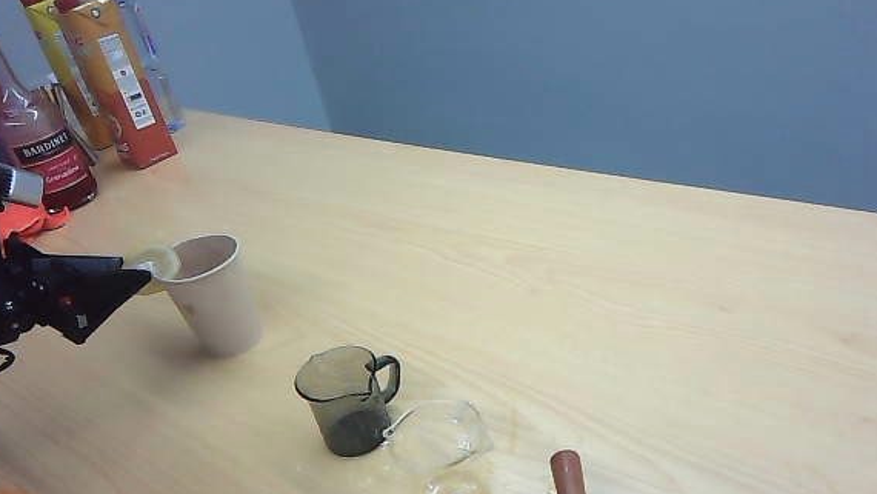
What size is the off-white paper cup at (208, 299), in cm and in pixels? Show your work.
True size ≈ 10.7 cm
Edges: (192, 239), (223, 355)
Size in the image = √((223 − 192)² + (355 − 239)²) = 120 px
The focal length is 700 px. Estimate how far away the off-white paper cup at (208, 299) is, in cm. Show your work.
Distance from the camera = focal length × true size ÷ size in the image = 700 × 10.7 ÷ 120 = 62.4 cm
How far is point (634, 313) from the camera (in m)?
0.594
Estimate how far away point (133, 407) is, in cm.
59.5
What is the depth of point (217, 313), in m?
0.596
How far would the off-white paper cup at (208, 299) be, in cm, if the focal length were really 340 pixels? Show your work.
Distance from the camera = focal length × true size ÷ size in the image = 340 × 10.7 ÷ 120 = 30.3 cm
